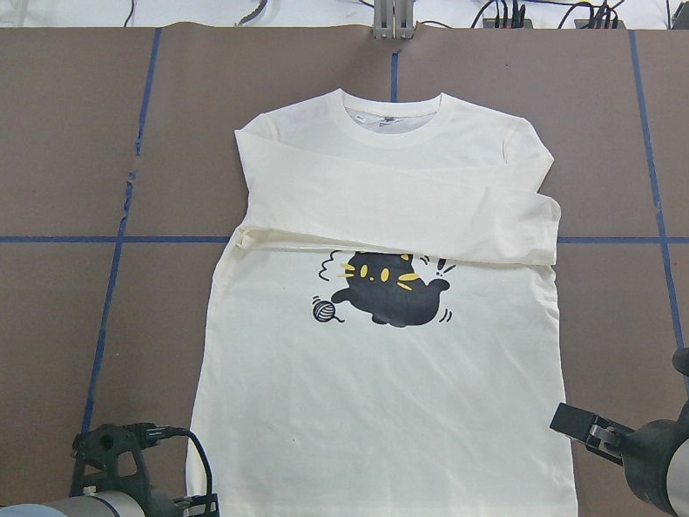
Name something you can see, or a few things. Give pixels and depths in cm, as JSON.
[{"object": "aluminium frame post", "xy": [393, 19], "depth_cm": 99.1}]
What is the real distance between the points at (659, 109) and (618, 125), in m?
0.075
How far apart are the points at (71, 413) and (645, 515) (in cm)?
75.2
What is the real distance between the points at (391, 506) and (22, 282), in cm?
60.6
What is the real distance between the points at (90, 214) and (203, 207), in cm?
16.6
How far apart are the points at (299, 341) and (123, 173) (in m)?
0.393
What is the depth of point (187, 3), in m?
1.195
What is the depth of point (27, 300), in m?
0.857
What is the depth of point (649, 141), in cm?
97.0
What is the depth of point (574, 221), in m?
0.914
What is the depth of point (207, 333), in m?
0.845
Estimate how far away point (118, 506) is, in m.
0.539
